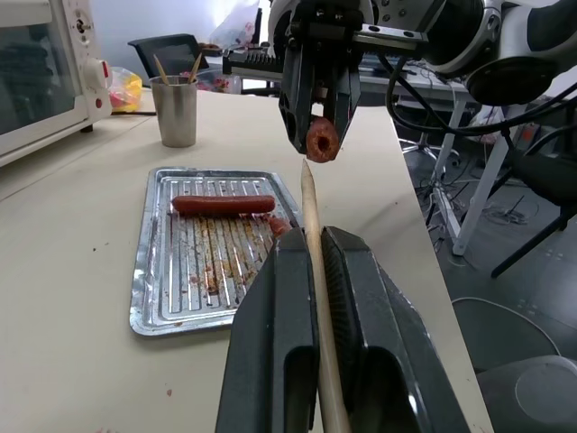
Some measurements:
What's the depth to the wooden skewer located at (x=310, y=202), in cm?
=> 11.5 cm
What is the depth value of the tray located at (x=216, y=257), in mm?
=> 277 mm
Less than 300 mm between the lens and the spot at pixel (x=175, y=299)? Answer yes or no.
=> yes
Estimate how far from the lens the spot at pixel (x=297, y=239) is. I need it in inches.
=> 3.3 in
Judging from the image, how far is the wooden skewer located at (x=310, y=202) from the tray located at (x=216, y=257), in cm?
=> 17.8 cm
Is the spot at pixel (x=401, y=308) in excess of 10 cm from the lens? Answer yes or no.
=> no
